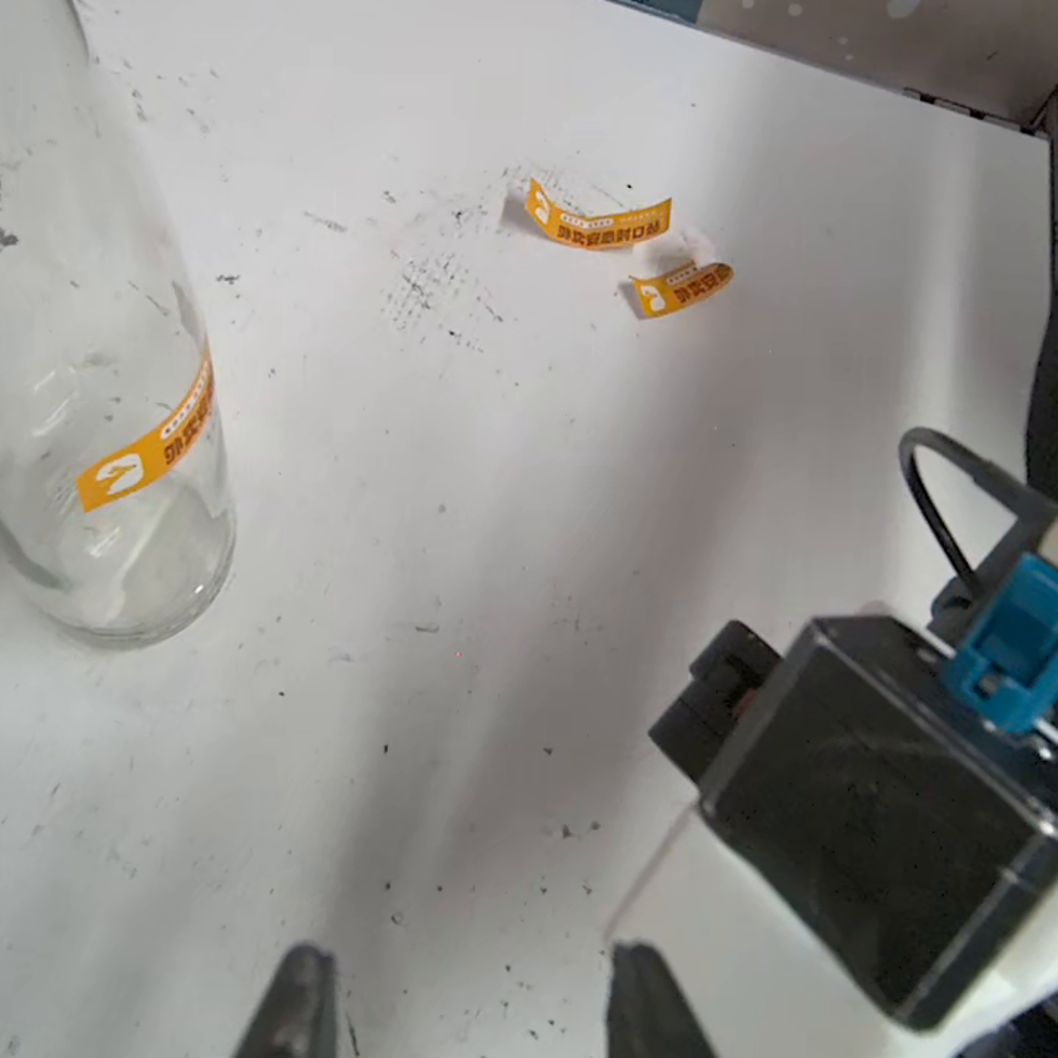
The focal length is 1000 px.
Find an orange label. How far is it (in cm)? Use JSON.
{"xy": [145, 449], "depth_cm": 26.2}
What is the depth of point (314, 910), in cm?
31.1
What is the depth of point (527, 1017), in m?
0.301
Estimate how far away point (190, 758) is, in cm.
33.1
